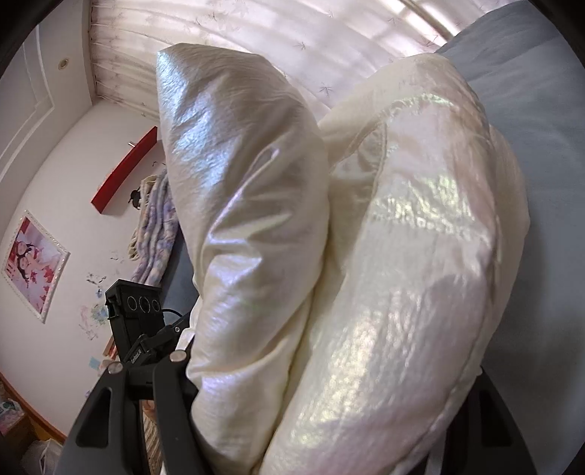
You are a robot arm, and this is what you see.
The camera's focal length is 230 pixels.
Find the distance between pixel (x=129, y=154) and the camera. The depth is 1.191 meters.
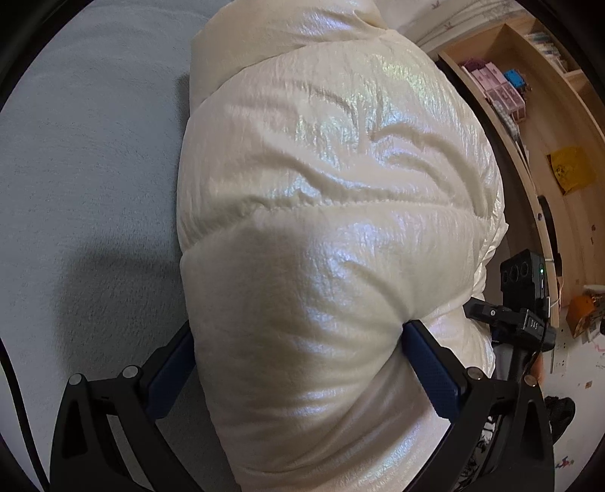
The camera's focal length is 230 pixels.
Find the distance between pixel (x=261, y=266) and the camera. The depth is 0.072 meters.
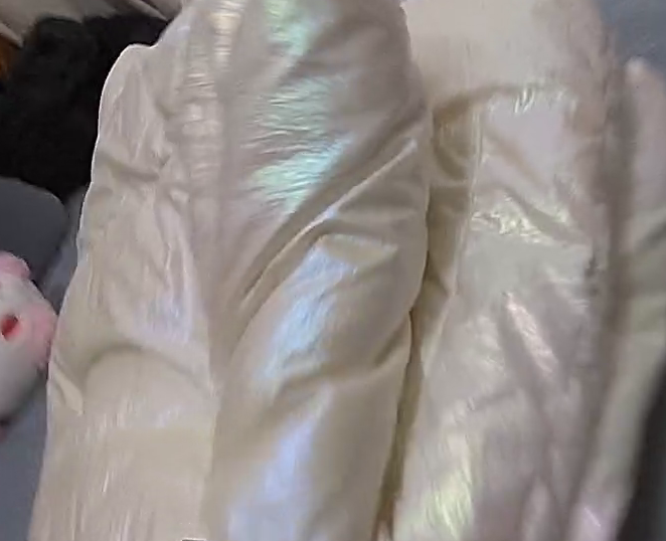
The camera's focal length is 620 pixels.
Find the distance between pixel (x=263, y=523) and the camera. The depth is 0.105 meters.
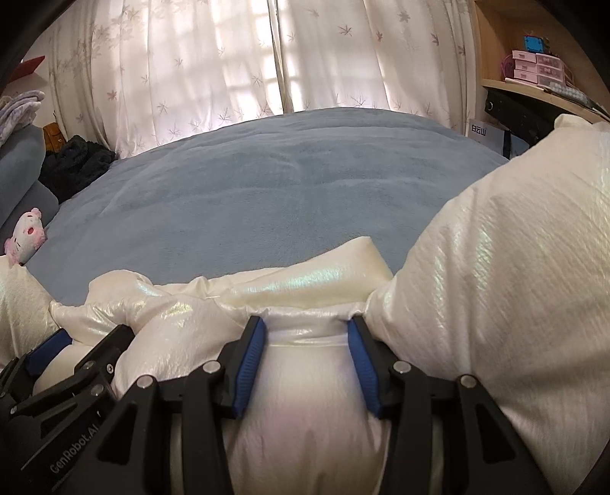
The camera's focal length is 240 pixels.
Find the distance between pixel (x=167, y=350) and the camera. The depth is 0.083 meters.
